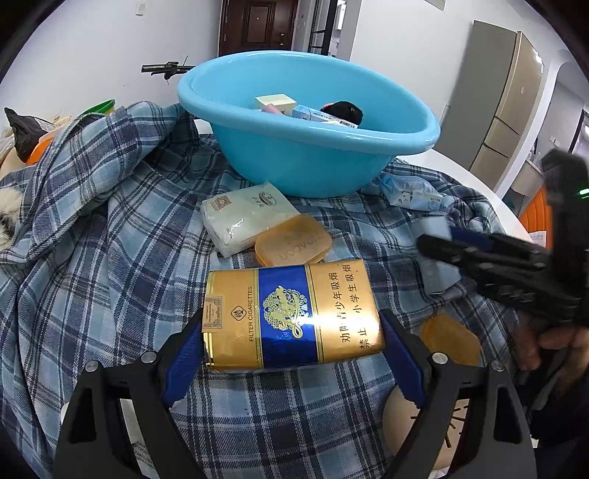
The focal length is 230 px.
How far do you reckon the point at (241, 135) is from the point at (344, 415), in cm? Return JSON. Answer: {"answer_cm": 22.2}
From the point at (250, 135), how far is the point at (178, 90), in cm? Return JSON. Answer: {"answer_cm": 9.3}
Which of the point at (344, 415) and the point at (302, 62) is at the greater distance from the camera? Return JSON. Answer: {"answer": "point at (302, 62)"}
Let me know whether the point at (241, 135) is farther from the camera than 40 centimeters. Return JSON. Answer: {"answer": false}
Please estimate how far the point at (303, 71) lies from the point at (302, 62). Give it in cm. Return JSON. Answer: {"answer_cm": 1.6}
